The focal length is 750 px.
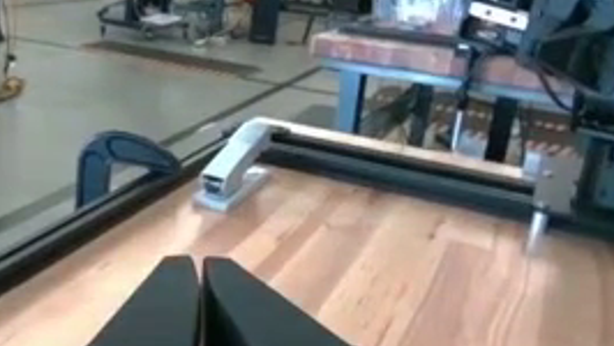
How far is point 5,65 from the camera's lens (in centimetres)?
429.2

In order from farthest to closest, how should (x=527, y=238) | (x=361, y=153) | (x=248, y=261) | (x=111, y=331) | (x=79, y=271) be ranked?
(x=361, y=153)
(x=527, y=238)
(x=248, y=261)
(x=79, y=271)
(x=111, y=331)

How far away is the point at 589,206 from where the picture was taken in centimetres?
74.2

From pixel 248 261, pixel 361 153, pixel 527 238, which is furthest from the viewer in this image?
pixel 361 153

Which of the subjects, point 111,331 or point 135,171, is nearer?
point 111,331

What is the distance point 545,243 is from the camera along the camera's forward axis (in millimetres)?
710

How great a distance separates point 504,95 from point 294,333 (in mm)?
1740

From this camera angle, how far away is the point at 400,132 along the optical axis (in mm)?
2711

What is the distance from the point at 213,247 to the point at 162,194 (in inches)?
4.44

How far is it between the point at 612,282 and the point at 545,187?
14.7cm

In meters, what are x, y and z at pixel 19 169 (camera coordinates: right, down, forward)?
(-1.237, -0.014, 3.068)

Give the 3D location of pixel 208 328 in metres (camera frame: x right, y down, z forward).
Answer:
(-0.012, 0.018, 0.088)

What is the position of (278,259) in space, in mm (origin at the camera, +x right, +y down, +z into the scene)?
(-25, 68, 598)

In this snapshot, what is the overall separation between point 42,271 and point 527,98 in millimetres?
1435

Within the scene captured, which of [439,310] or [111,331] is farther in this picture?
[439,310]

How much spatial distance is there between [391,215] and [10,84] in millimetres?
3866

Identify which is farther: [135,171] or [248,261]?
[135,171]

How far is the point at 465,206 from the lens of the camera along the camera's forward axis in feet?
2.533

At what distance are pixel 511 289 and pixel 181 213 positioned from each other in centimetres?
26.9

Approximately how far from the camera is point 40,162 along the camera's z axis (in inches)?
125.72

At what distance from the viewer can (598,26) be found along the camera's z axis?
2.022 feet

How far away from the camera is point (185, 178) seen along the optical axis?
2.354 ft

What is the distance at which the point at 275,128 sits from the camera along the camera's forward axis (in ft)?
2.859
